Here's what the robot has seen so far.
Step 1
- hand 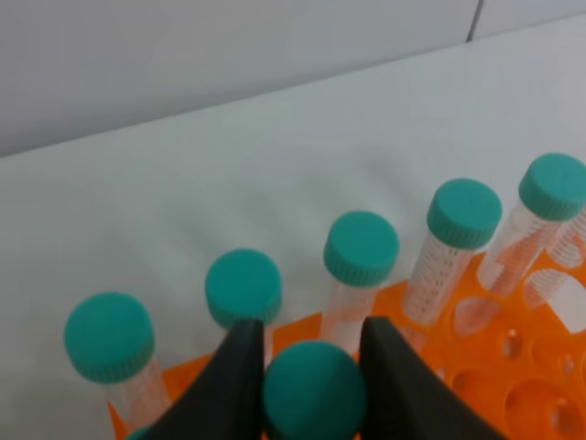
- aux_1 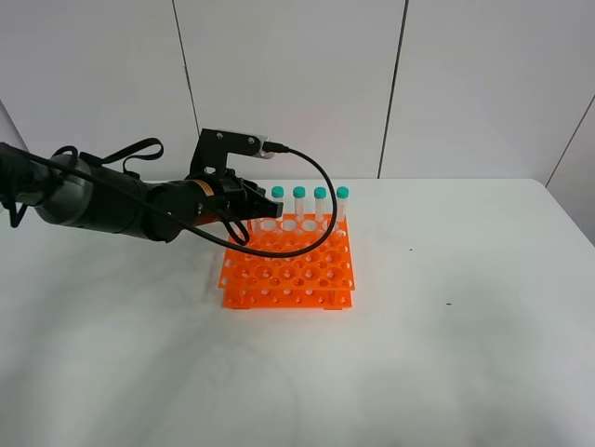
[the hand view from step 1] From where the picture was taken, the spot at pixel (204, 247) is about 9.3 inches away.
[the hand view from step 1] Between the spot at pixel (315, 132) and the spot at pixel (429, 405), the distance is 9.0 inches.
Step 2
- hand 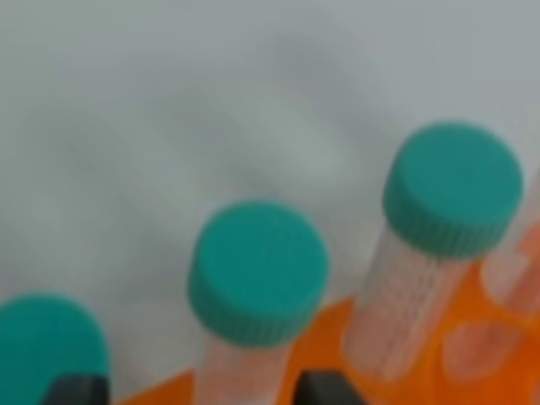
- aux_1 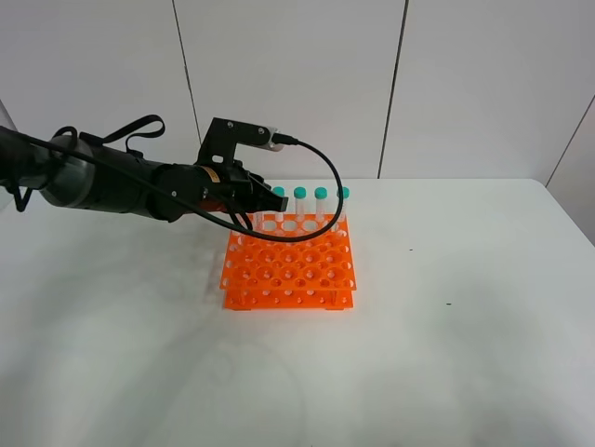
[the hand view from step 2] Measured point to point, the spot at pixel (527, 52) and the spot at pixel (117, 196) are 4.7 inches apart.
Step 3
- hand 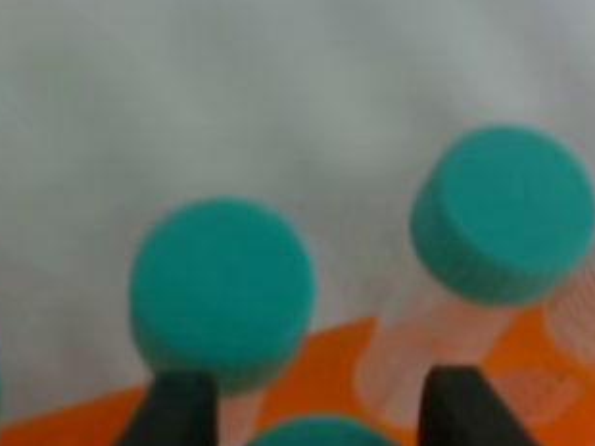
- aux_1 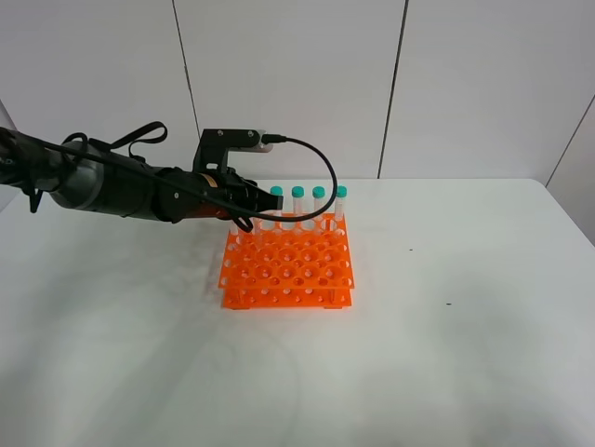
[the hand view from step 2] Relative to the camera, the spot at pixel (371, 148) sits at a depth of 10.2 inches.
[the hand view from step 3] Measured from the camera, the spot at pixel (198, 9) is 9.4 inches away.
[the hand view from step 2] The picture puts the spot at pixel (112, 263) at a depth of 9.0 inches.
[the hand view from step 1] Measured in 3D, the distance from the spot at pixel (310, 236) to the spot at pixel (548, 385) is 4.3 inches.
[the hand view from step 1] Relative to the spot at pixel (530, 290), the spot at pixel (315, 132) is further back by 3.3 inches.
